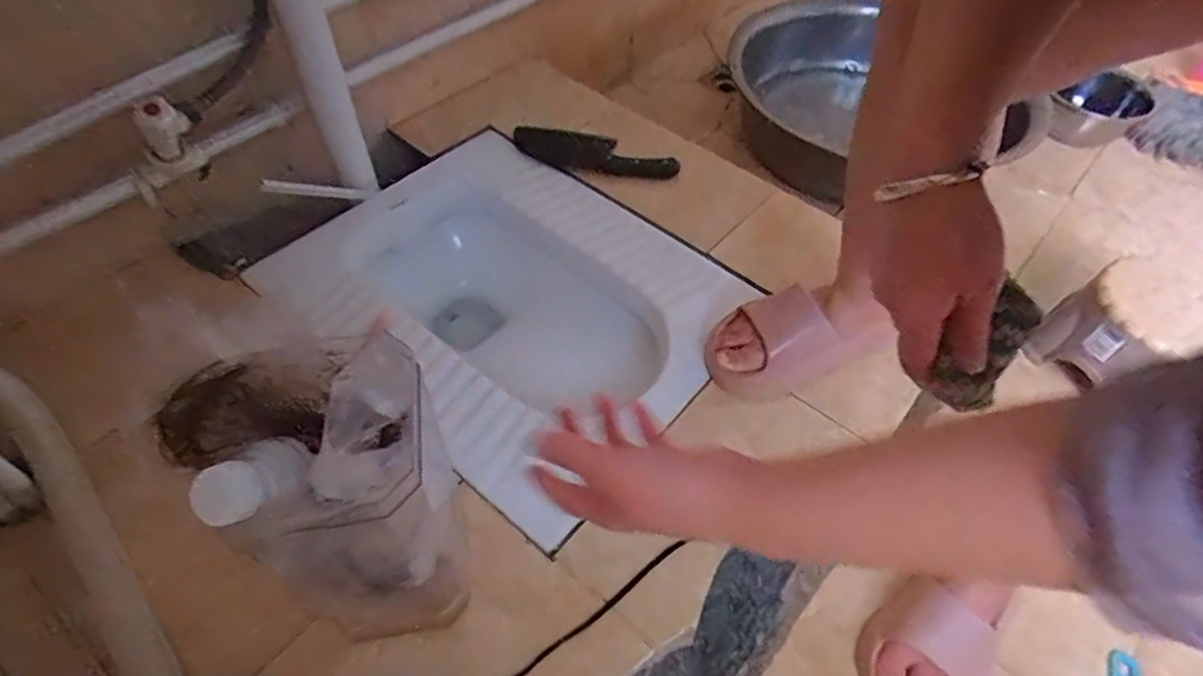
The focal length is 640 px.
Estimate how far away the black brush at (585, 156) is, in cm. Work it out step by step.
Edges: (513, 142), (680, 167)
Real span parallel to the image plane ≈ 24.8 cm
Apparent span = sqrt((680 - 513)^2 + (167 - 142)^2) = 169 px
Depth = focal length * real span / apparent span = 640 * 24.8 / 169 = 93.9 cm
